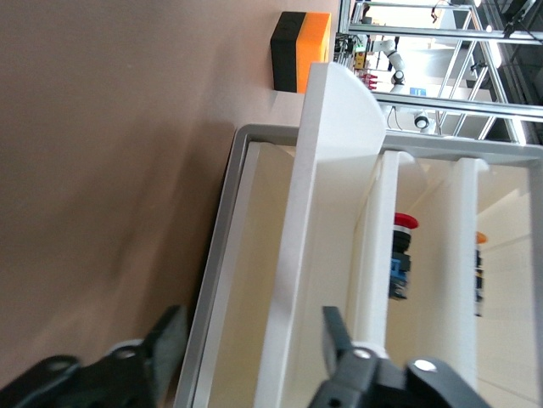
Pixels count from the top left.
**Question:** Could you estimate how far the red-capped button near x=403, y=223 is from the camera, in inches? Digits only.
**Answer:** 12.0

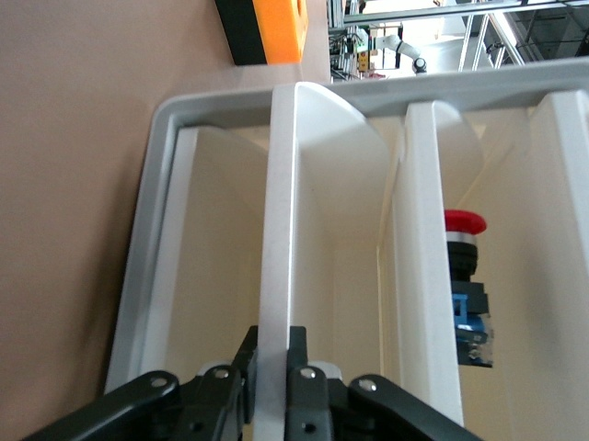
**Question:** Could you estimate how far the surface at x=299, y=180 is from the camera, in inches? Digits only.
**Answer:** 8.1

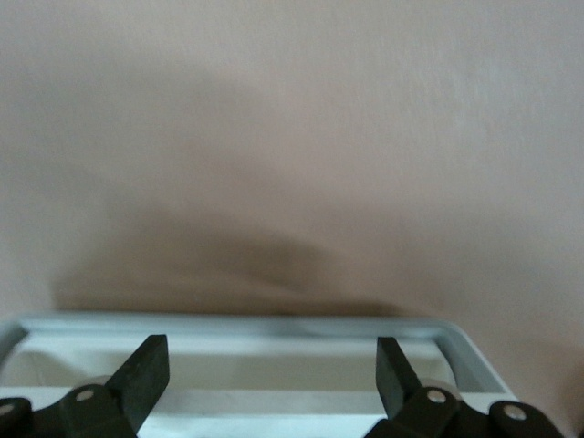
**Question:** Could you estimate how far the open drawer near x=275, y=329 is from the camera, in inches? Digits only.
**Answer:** 8.4

